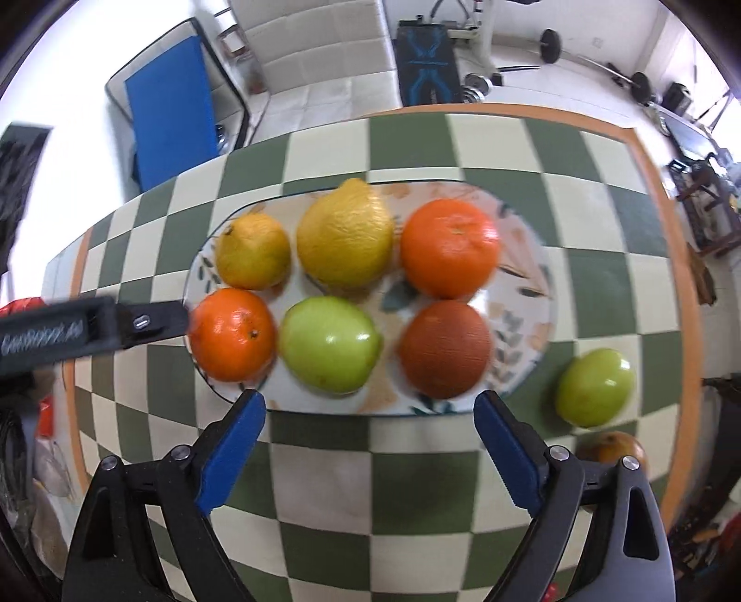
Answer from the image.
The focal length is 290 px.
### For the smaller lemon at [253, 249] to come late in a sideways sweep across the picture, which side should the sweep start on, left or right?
right

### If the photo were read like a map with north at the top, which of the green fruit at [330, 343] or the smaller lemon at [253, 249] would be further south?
the green fruit

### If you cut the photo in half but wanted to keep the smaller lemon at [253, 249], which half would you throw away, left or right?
right

